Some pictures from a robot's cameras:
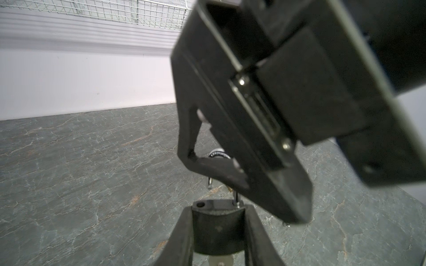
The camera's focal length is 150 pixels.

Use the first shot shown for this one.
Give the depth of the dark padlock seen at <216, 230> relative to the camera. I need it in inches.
3.3
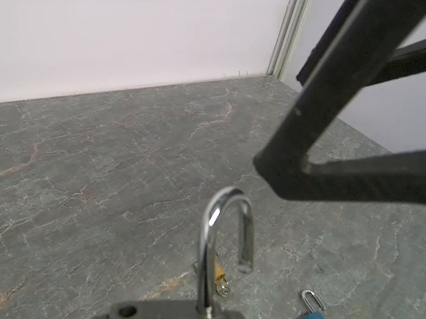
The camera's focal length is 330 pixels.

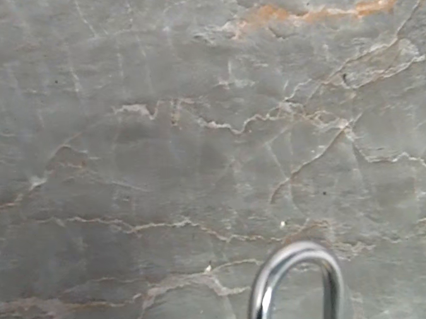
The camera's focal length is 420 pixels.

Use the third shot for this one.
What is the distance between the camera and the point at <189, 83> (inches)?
6.6
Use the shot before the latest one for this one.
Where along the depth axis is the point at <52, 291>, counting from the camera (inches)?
11.8
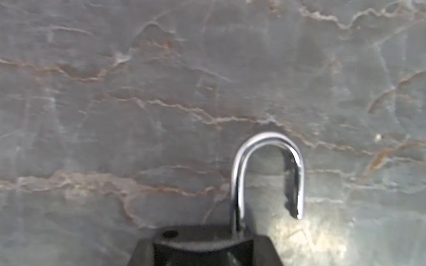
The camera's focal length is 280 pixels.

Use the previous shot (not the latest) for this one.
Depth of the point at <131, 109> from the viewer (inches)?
6.3
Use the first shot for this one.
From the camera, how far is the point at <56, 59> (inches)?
16.7
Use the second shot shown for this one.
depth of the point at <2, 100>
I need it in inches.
20.8
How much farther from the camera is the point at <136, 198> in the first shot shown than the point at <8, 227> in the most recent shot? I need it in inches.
8.1
